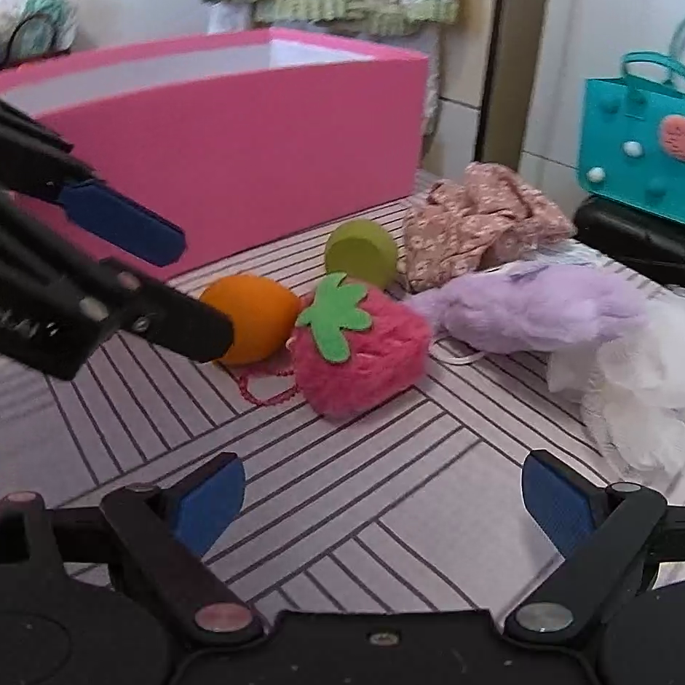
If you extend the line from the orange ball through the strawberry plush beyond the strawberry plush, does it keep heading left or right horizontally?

Right.

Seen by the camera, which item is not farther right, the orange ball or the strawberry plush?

The orange ball.

